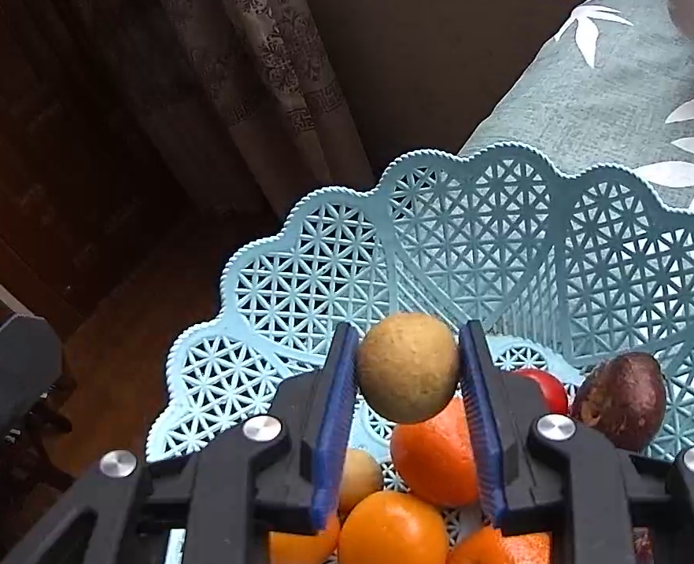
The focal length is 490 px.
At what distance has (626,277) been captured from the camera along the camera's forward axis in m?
0.159

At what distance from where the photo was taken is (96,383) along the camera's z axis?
1.445m

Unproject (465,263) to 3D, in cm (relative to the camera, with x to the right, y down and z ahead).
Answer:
(4.9, -0.7, 19.6)

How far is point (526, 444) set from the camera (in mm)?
79

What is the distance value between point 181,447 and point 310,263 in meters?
0.091

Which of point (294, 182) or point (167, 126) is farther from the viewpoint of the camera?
point (167, 126)

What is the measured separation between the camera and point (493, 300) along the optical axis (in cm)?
19.4

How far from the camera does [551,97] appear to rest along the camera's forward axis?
0.826ft

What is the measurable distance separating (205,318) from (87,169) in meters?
0.658

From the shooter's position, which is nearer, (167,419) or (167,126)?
(167,419)

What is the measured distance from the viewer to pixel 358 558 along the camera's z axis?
0.452 feet

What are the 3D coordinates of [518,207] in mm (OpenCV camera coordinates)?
(67, -28, 179)

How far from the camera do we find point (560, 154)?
22.9 cm

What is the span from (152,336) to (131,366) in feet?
0.406

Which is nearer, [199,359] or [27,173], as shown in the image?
[199,359]

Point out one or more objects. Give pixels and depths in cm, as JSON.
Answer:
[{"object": "tan round fruit", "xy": [409, 376], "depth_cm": 10.5}]

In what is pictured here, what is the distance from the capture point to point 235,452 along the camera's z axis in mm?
78

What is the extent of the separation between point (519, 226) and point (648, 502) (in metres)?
0.134
